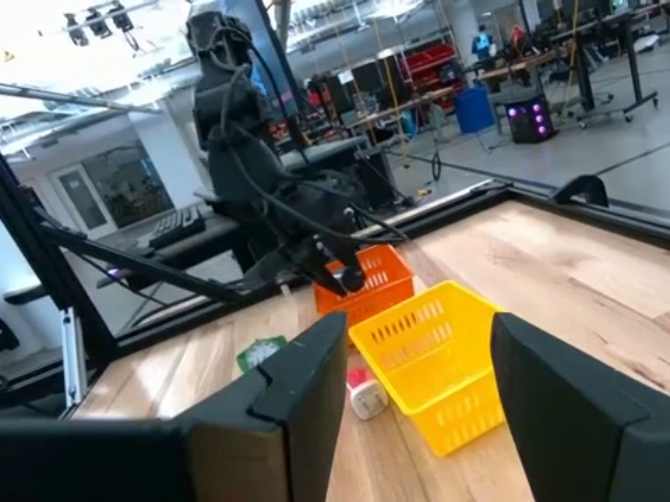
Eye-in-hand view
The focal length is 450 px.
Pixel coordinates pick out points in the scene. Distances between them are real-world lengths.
Straight-line distance, the point at (667, 378) to the point at (201, 292)? -> Estimated: 0.65 metres.
Straight-line distance, the point at (469, 310) to the point at (9, 32)? -> Estimated: 4.78 metres.
Straight-line distance, the point at (309, 41) to the point at (588, 36)? -> Estimated: 2.58 metres.
how far away is the point at (588, 36) from the camera in this shot -> Close to 4.02 metres.
